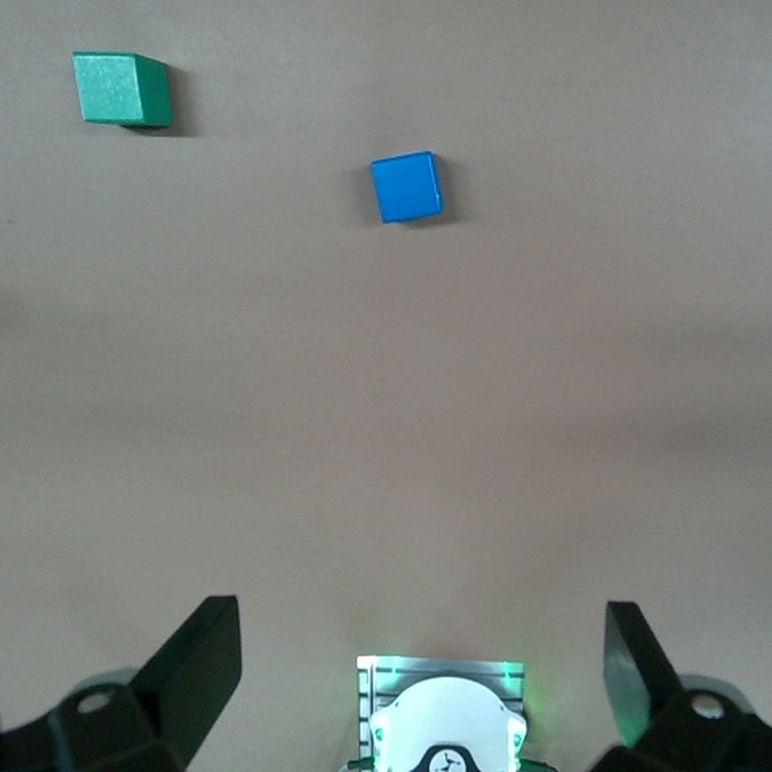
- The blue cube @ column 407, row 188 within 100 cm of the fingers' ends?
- yes
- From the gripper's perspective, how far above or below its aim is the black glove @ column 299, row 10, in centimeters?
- I'd need a view that shows the black glove, and this one doesn't.
